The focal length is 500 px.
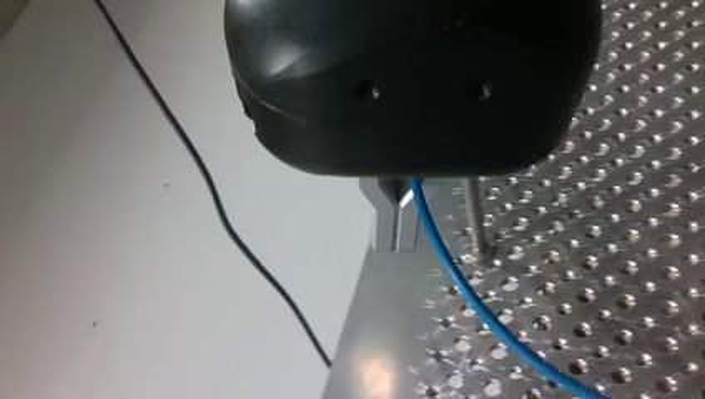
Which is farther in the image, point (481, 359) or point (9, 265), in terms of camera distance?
point (9, 265)

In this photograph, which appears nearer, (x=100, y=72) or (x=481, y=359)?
(x=481, y=359)

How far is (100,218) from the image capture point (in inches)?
54.45

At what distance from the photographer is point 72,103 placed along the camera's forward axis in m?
1.702

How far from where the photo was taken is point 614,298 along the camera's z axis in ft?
0.899

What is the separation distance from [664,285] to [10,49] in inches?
96.44

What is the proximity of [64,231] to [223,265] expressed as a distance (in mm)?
546

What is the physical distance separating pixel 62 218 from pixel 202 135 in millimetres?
477

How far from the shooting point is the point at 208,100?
55.87 inches

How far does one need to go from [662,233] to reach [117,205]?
4.541 ft

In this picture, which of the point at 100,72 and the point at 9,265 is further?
the point at 100,72

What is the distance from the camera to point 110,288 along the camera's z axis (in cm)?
124.6

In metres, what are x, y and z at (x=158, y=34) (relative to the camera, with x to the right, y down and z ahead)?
(-0.653, -0.594, 1.661)

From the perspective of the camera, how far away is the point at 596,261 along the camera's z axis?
287mm

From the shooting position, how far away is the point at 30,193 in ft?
4.981

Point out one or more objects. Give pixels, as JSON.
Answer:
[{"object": "blue cable", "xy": [453, 275]}, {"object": "black wire", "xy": [225, 225]}]

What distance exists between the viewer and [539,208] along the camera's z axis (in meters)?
0.313

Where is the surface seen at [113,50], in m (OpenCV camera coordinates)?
(-0.864, -0.582, 1.793)
